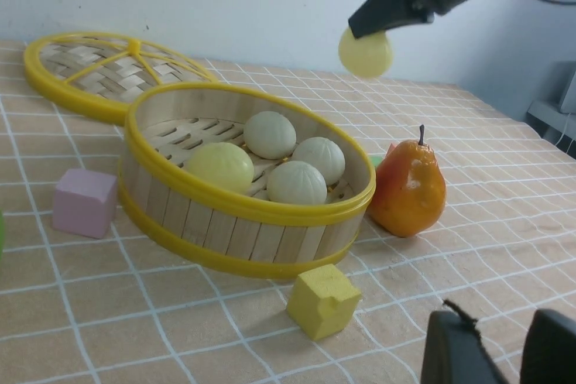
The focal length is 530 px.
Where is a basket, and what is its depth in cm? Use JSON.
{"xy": [244, 235], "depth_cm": 38.3}
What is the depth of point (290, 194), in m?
0.427
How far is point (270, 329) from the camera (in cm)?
36.3
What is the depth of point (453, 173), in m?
0.708
